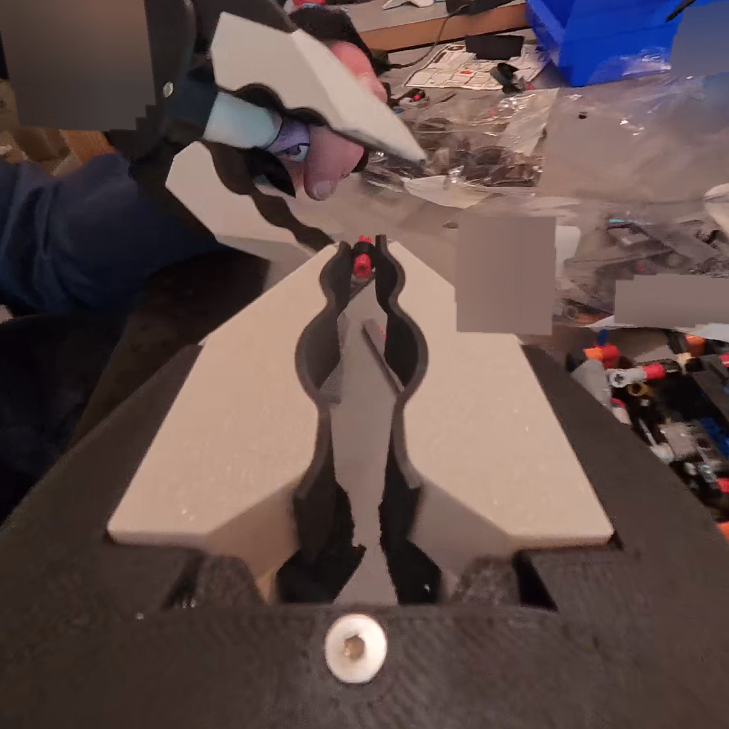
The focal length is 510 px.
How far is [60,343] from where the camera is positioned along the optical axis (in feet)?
1.55

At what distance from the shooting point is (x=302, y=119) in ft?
0.53

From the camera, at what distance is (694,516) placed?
2.75 inches

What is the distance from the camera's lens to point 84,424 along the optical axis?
0.31 metres

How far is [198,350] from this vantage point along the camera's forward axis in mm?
93

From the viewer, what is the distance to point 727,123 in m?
0.43

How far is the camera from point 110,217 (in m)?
0.39

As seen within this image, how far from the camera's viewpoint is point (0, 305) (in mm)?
434

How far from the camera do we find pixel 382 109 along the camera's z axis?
150 millimetres
